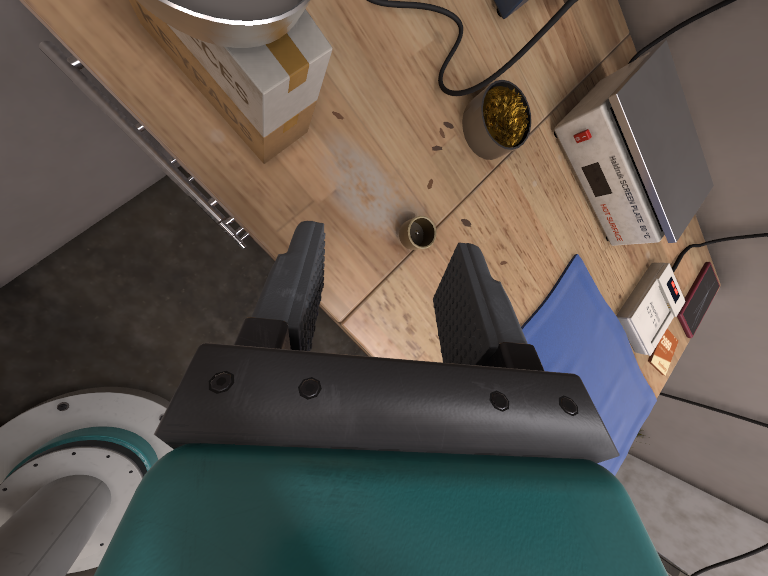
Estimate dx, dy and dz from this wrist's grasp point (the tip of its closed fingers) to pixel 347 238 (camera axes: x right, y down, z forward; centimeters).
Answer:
(-3.5, -3.5, 13.2)

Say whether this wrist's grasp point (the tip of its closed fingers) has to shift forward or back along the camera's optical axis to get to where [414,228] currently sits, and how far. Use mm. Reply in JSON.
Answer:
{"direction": "forward", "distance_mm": 156}

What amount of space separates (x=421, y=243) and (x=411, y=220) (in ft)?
0.111

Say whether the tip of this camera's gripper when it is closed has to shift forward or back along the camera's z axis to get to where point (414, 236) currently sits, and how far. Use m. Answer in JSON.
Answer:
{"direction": "forward", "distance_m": 0.156}

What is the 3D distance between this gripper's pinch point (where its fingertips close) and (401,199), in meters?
0.170

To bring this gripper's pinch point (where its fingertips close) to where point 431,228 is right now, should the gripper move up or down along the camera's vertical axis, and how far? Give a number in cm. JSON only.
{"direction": "up", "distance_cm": 4.8}

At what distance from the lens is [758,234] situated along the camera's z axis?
17.87 inches

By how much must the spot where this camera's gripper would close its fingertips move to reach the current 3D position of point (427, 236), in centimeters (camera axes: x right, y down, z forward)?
(4.3, -4.1, 15.3)

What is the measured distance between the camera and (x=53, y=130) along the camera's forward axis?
0.511 metres

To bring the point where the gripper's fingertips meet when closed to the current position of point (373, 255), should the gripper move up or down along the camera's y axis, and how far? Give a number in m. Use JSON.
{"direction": "up", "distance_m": 0.021}

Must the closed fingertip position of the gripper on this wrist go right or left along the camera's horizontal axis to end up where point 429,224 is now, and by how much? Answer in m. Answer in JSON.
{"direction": "right", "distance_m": 0.043}

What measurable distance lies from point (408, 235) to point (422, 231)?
0.034 metres

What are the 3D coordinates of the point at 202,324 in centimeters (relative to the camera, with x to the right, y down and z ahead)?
(-62.2, 12.5, 97.1)

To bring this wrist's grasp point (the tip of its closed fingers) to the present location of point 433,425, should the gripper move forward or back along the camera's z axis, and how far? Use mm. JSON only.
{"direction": "back", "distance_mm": 72}

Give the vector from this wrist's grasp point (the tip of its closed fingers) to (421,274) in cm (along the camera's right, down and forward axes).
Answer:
(3.8, -0.4, 16.4)

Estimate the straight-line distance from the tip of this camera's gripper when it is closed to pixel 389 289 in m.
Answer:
0.151

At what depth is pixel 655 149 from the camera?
1.042ft

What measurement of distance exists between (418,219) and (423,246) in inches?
1.04

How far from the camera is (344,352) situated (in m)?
1.171

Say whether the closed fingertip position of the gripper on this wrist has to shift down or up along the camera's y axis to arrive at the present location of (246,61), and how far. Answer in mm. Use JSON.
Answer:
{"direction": "up", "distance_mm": 99}
